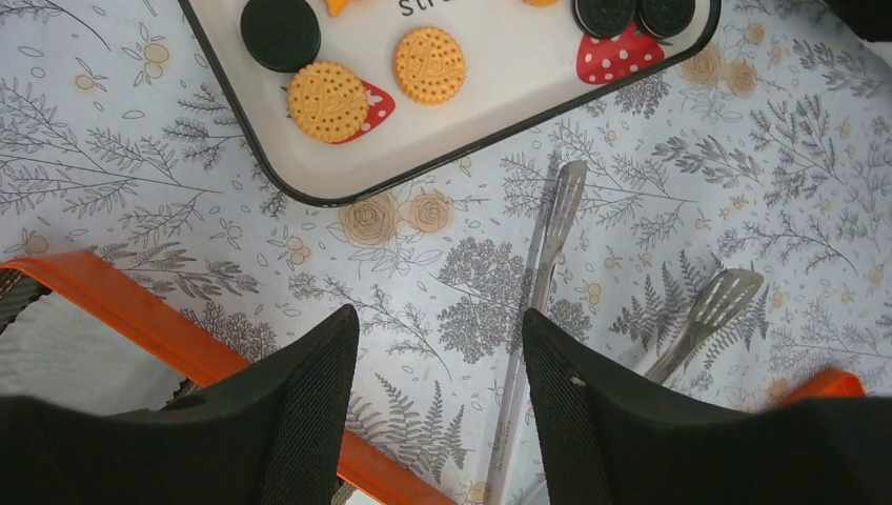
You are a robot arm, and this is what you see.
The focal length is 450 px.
Q1. After a vertical flip (top swapped with bottom), which half of the image would the white fluted paper liner at (73, 363) be in, right or left?
A1. left

Q2. If x were measured leftward from the right edge, which of the white fluted paper liner at (73, 363) and the image centre would have the higher x, the centre or the object?
A2. the object

